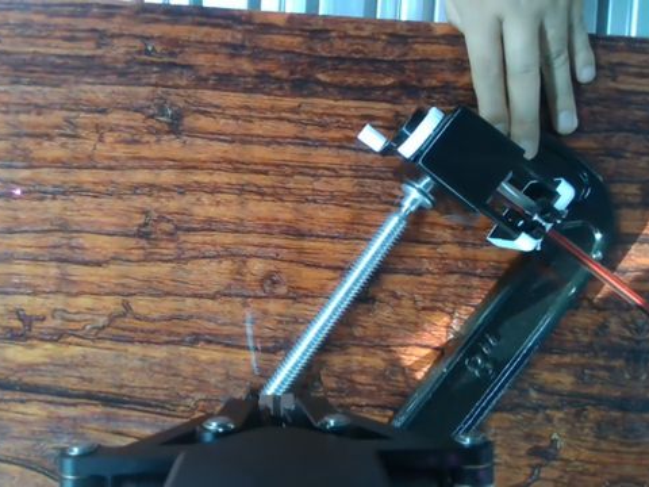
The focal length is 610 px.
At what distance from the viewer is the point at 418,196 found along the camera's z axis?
388 mm

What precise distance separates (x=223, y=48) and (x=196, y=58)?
19 mm

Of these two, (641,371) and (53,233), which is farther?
(641,371)

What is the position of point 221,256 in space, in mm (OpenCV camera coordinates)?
(-69, 9, 405)

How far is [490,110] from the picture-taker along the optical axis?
0.39 metres

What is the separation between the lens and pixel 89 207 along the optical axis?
39.9 cm

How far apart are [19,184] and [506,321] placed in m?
0.33

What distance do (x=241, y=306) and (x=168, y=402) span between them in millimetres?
80

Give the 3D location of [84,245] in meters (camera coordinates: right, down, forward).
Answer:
(-0.160, 0.001, 0.399)

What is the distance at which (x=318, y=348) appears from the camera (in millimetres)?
407

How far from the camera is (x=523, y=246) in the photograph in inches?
13.33

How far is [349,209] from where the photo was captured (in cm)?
41.0

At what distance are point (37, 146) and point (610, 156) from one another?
381mm

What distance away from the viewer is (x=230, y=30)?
402 millimetres

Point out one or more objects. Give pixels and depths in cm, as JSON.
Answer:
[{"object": "red pencil", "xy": [610, 283], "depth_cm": 36.5}, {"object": "black C-clamp", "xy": [499, 342], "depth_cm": 40.1}, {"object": "small black pencil sharpener", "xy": [468, 153], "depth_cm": 33.6}, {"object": "long silver screw rod", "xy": [341, 298], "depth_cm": 39.0}]

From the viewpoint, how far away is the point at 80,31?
395 mm
